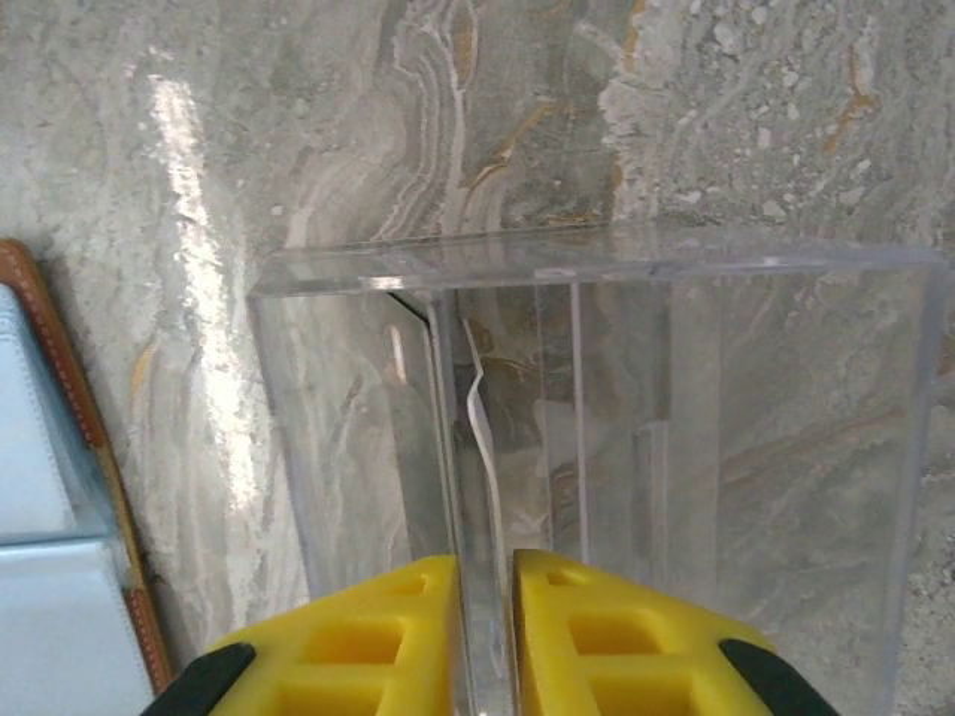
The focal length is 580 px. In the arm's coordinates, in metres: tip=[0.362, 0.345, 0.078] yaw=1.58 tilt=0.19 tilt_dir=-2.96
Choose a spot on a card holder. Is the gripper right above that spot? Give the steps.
Card holder: pixel (70, 660)
Where the gripper would land: (491, 442)
Error right in the picture ≈ -0.124 m
Error up in the picture ≈ -0.066 m
Picture right, in the arm's axes = (cos(yaw), sin(yaw)) = (cos(1.58), sin(1.58)) = (-0.009, 1.000)
Picture up, in the arm's axes = (-sin(yaw), cos(yaw)) = (-1.000, -0.009)
Move = error right × picture right + error up × picture up = -0.124 × (-0.009, 1.000) + (-0.066) × (-1.000, -0.009) = (0.067, -0.123) m
Target = tip + move = (0.362, 0.345) + (0.067, -0.123) = (0.429, 0.222) m
Length of the move = √(0.067² + (-0.123)²) = 0.140 m
Lined up (within 0.02 m)? 0.140 ≥ 0.02, so no
